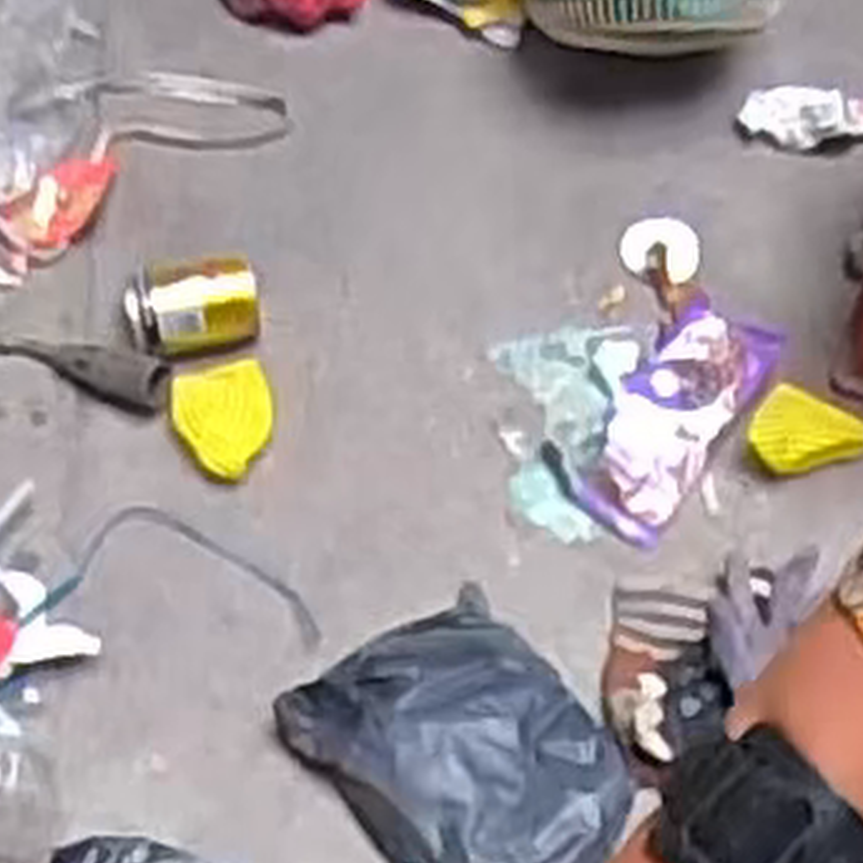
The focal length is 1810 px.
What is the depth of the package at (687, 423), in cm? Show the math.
Endpoints: (735, 321), (601, 527)
True span ≈ 18.9 cm
Span in pixels = √((735 − 601)² + (527 − 321)²) = 246 px
Depth = focal length × true span / span in pixels = 1810 × 18.9 / 246 = 139.1 cm
